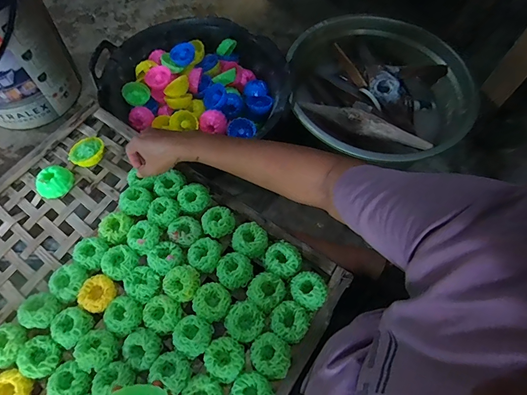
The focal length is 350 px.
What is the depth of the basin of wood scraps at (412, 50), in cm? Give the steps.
Edges: (290, 97), (479, 97)
True span: about 43.8 cm
Span in pixels = 479 - 290 = 189 px
Distance = focal length * true span / span in pixels = 350 * 43.8 / 189 = 81.1 cm
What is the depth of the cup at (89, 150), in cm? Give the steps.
Edges: (68, 153), (104, 153)
True span: about 6.5 cm
Span in pixels = 104 - 68 = 36 px
Distance = focal length * true span / span in pixels = 350 * 6.5 / 36 = 63.2 cm
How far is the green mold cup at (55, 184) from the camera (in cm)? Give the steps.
Edges: (35, 181), (74, 181)
True span: about 6.8 cm
Span in pixels = 74 - 35 = 39 px
Distance = focal length * true span / span in pixels = 350 * 6.8 / 39 = 61.0 cm
